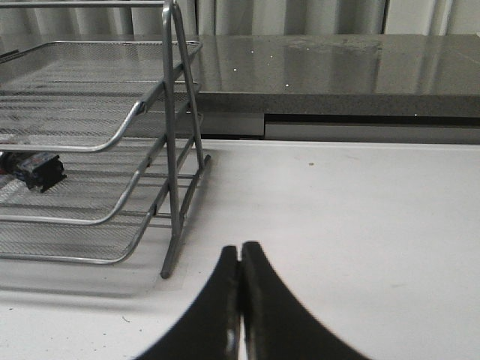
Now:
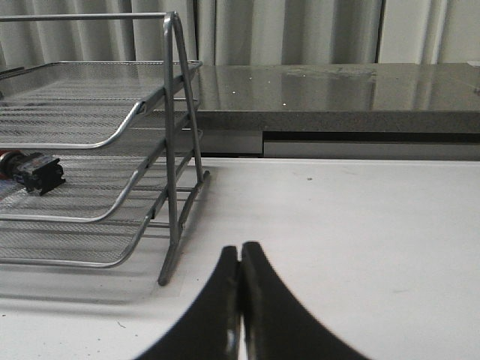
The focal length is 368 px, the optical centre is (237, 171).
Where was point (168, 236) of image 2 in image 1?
[170, 226]
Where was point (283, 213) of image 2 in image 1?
[284, 201]
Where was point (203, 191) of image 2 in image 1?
[204, 177]
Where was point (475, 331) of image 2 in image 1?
[469, 328]
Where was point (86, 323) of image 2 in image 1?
[92, 318]
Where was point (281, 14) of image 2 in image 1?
out of view
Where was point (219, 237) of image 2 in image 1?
[220, 227]
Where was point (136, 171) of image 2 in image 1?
[137, 171]
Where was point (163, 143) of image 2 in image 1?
[163, 140]
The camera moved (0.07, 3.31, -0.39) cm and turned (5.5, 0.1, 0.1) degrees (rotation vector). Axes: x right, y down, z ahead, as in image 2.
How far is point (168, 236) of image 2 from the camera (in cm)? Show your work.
Match in image 1: (170, 226)
Lens distortion: small
With the camera's turn undone = (170, 226) rotated by (-5.5, -0.1, -0.1) degrees = (168, 263)
Parallax in y = 263 - 236 = 27 px
Pixels from centre = 263 - 171 = 92 px
Depth = (focal length × move down - pixels from centre × move ahead) / parallax = (368 × 3.31 - 92 × (-0.39)) / 27 = (1218.08 - (-35.88)) / 27 = 1253.96 / 27 = 46.4 cm
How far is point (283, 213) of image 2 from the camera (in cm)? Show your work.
Match in image 1: (284, 201)
Lens distortion: small
With the camera's turn undone = (284, 201) rotated by (-5.5, -0.1, -0.1) degrees = (284, 237)
Parallax in y = 237 - 213 = 24 px
Pixels from centre = 237 - 171 = 66 px
Depth = (focal length × move down - pixels from centre × move ahead) / parallax = (368 × 3.31 - 66 × (-0.39)) / 24 = (1218.08 - (-25.74)) / 24 = 1243.82 / 24 = 51.8 cm
